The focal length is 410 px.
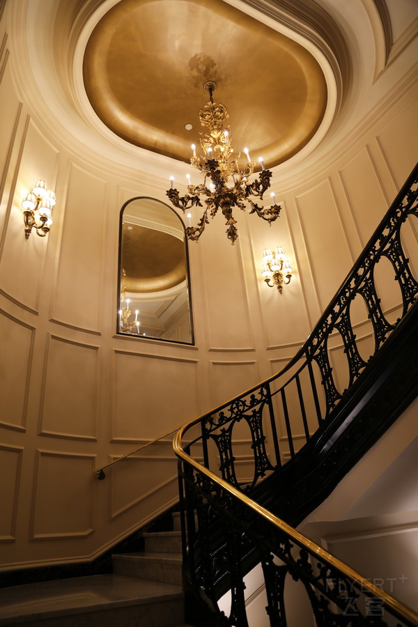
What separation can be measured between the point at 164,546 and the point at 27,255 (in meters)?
3.49

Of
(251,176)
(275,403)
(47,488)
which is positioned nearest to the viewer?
(47,488)

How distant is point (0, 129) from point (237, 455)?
4.91 metres

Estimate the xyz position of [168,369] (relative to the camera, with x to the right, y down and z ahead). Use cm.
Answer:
(-55, 77, 573)

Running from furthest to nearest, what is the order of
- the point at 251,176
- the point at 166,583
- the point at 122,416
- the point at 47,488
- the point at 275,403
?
the point at 251,176
the point at 275,403
the point at 122,416
the point at 47,488
the point at 166,583

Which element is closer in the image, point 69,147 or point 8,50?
point 8,50

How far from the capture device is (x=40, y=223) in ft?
16.5

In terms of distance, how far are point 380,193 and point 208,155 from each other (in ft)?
8.69

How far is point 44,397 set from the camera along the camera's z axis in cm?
452

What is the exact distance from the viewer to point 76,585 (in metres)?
3.46

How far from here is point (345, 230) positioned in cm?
641

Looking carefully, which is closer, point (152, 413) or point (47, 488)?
point (47, 488)

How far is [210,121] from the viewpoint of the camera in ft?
19.1

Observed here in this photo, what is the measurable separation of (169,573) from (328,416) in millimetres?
1735

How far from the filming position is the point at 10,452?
402 cm

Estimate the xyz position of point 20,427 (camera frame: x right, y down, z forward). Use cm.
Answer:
(-189, 114, 416)

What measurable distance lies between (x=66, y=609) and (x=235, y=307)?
4771 mm

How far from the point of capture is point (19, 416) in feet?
13.8

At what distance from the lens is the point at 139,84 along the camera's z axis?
600cm

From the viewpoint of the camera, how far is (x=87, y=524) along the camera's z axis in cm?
433

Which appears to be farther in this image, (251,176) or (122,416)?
(251,176)

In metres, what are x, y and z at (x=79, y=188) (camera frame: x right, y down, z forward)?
(-1.93, -1.86, 6.16)

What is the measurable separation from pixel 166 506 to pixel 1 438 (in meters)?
2.06
